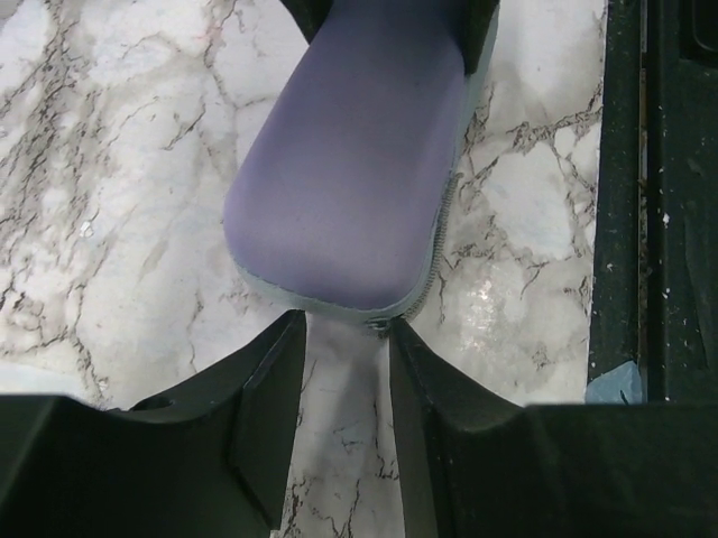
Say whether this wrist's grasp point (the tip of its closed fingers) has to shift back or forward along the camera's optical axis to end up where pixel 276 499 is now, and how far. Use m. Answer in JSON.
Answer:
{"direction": "back", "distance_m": 0.051}

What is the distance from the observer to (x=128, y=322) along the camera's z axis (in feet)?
0.571

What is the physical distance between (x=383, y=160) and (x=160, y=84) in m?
0.141

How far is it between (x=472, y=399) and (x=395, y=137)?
9.1 centimetres

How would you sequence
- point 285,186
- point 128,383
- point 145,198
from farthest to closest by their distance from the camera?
point 145,198
point 128,383
point 285,186

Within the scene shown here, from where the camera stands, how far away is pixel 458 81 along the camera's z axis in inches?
6.21

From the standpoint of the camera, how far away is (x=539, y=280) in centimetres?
18.5

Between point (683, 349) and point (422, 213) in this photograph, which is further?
point (683, 349)

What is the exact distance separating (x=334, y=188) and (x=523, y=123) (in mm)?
125

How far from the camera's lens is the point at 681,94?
8.69 inches

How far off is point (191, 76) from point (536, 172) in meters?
0.173

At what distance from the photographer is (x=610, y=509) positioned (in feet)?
0.098

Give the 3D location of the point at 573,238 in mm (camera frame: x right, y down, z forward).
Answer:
(93, -16, 191)

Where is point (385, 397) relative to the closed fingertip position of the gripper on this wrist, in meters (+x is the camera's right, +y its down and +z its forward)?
(0.015, 0.028, 0.018)

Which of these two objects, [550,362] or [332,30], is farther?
[550,362]

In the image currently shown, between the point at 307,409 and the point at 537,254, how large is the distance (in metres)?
0.115

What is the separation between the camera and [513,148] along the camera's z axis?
0.206m

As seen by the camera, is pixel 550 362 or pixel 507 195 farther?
pixel 507 195

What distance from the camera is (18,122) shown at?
0.203 m

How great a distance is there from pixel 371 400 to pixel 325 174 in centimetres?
8.6

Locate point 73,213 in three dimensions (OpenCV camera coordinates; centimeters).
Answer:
(-12.5, -2.6, 18.9)

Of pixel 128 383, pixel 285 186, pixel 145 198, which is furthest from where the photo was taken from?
pixel 145 198

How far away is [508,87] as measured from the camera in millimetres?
218

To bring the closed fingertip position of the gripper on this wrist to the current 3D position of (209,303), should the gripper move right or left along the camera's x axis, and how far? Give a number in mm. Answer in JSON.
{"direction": "left", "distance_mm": 55}

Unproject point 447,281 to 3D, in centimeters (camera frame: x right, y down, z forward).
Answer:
(3.5, 0.3, 18.3)

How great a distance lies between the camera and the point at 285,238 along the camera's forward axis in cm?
13.0

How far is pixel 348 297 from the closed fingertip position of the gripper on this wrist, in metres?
0.020
